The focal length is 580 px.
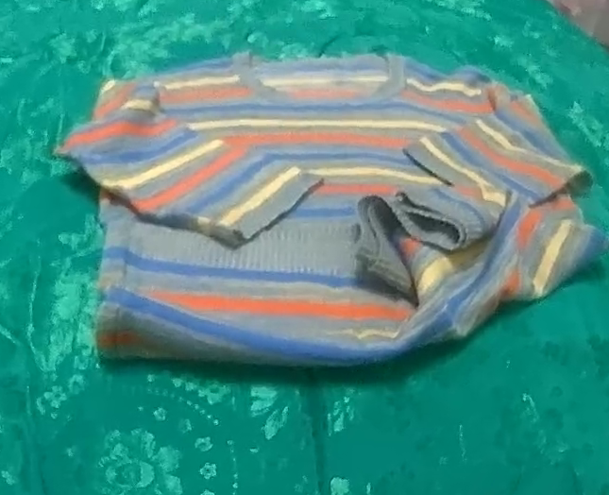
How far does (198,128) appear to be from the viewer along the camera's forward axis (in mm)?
483

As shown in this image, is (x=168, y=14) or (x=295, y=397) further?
(x=168, y=14)

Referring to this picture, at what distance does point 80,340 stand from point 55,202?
0.13 meters

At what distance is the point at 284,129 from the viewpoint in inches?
19.42

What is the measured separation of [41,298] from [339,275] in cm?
18.4

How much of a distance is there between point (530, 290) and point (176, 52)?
438 mm

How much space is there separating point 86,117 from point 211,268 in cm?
23.6

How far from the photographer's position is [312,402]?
30.2 centimetres

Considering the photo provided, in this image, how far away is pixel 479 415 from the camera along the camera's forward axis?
1.013 feet

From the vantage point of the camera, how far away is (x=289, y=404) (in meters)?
0.30

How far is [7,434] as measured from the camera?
270mm

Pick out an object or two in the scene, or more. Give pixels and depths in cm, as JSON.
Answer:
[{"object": "striped sweater", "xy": [316, 213], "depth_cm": 40.1}]

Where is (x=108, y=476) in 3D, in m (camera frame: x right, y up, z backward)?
(-0.097, -0.114, -0.265)

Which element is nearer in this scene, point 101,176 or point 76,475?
point 76,475

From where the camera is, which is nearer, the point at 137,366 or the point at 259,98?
the point at 137,366

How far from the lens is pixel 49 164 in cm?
43.2

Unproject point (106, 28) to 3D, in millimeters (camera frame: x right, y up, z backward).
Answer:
(-230, 275, -654)

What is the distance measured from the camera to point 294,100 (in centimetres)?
53.3
